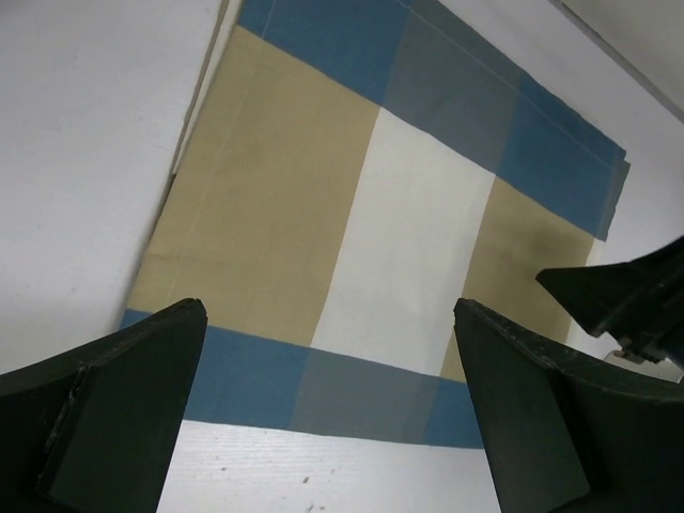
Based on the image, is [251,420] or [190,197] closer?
[190,197]

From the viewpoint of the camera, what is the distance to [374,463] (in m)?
0.366

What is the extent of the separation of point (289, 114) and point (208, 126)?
5.7 cm

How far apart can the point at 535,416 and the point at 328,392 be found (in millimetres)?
260

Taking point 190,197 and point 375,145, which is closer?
point 190,197

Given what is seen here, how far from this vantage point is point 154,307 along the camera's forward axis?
26.6 cm

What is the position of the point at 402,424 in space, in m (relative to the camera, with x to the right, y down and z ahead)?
(0.051, 0.145, 0.374)

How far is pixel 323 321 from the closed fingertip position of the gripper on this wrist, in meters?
0.176

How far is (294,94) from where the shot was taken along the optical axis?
11.61 inches

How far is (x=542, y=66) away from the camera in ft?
1.368

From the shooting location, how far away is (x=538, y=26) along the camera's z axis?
16.08 inches

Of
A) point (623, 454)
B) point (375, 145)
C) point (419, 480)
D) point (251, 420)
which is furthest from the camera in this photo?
point (419, 480)

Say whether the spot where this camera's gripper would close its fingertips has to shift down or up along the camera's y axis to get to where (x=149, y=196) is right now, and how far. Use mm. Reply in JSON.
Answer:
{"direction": "up", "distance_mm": 58}

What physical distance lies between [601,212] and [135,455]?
53.1cm

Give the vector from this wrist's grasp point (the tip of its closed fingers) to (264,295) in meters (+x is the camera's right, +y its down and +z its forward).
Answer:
(-0.052, 0.007, 0.150)

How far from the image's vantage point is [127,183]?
254mm

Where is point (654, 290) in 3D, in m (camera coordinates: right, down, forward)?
(0.235, 0.021, 0.313)

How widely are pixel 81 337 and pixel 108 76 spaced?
156 millimetres

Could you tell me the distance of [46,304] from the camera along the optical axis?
0.241 metres

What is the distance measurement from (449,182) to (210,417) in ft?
0.885

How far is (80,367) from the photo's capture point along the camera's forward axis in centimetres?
8.5

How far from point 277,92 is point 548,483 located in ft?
0.907

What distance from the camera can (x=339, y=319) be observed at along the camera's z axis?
33.0 centimetres

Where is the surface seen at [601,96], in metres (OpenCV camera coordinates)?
(0.290, -0.188, 0.468)

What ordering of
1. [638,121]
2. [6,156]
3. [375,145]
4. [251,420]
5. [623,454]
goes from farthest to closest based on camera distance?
[638,121]
[375,145]
[251,420]
[6,156]
[623,454]

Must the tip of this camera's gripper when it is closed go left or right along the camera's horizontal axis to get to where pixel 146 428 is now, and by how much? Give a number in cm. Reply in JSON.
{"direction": "left", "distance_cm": 4.5}
